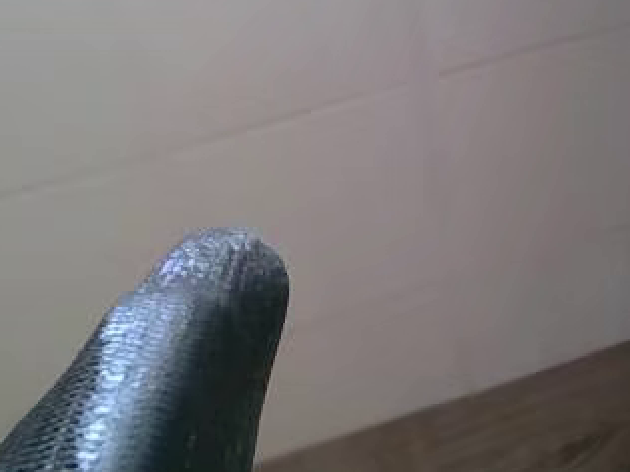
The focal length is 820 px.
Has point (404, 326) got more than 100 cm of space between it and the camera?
no

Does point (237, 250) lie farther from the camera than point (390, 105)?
no

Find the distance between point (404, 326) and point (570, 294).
18.6 cm

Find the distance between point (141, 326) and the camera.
It's 7.7 cm away.

